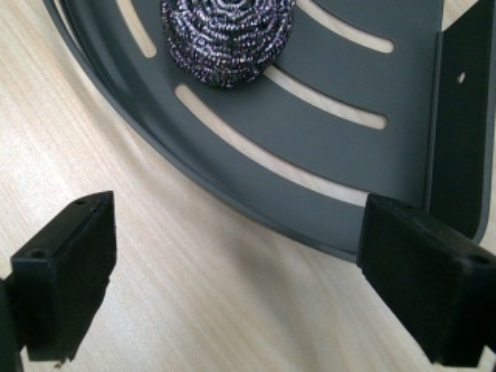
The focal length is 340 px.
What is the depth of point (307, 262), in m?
0.167
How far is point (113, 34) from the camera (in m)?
0.180
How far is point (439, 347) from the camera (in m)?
0.069
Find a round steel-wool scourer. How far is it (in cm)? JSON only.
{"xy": [225, 34], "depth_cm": 14.2}
